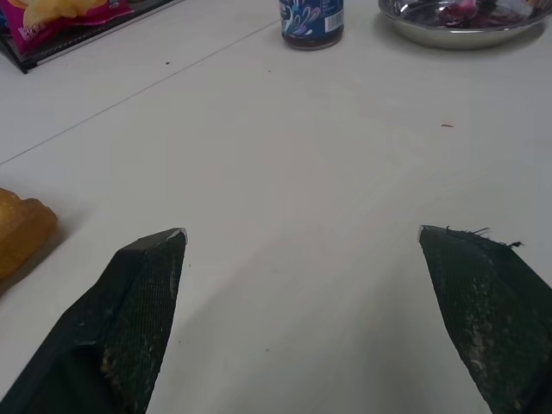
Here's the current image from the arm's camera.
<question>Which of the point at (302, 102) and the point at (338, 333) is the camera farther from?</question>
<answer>The point at (302, 102)</answer>
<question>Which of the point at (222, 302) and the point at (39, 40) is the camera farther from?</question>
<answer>The point at (39, 40)</answer>
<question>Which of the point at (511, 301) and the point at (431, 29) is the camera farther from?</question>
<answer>The point at (431, 29)</answer>
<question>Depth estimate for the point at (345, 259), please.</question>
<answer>~16.2 cm</answer>
